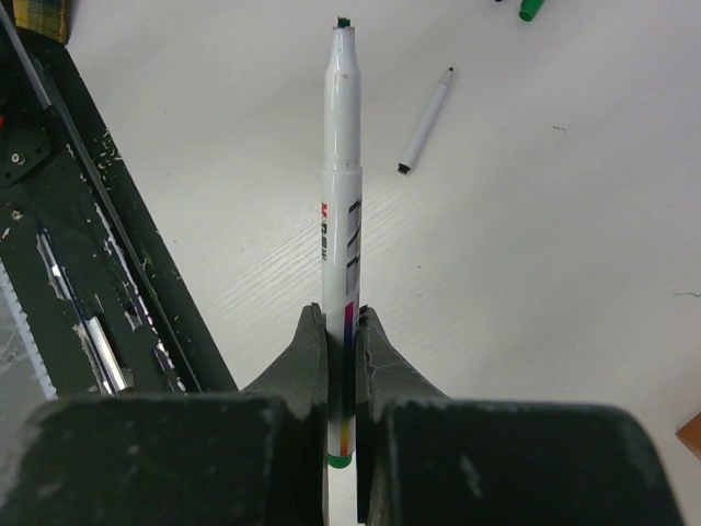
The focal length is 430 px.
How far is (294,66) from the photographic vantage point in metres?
0.35

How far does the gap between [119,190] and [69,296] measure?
10.5 cm

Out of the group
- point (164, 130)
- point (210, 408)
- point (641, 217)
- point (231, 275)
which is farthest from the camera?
point (164, 130)

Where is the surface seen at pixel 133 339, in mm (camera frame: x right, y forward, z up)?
(-186, 363, -64)

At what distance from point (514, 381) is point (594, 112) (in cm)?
19.4

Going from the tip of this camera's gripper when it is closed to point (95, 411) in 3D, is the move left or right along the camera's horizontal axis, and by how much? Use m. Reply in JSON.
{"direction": "left", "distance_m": 0.019}

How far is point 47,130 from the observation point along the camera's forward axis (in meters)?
0.40

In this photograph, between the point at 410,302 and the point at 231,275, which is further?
the point at 231,275

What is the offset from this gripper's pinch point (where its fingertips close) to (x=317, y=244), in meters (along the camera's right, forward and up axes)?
(-0.024, 0.183, 0.032)

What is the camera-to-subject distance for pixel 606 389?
0.905ft

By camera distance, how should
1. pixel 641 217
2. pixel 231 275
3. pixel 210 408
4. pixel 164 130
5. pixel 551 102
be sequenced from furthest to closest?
pixel 164 130
pixel 231 275
pixel 551 102
pixel 641 217
pixel 210 408

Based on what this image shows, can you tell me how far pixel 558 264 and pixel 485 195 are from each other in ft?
0.22

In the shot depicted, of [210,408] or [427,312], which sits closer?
[210,408]

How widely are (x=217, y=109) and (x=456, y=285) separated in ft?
0.81

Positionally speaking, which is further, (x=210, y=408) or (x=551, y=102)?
(x=551, y=102)

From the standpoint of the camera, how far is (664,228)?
276 millimetres

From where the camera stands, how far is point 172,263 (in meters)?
0.37

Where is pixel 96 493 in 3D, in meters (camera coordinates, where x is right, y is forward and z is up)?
(-0.018, 0.030, -0.016)

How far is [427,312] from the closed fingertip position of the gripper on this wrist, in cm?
16.9

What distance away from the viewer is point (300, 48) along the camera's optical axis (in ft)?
1.15

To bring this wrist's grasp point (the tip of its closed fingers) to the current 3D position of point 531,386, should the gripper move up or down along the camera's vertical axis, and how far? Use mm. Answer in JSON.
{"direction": "down", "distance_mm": 65}

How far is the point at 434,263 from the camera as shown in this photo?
0.31 meters

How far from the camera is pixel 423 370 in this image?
30.5 cm

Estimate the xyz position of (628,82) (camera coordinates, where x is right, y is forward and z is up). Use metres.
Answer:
(0.190, 0.289, 0.124)

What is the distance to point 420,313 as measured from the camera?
309mm

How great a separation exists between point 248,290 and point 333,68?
0.27m

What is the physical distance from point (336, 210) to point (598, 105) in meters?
0.28
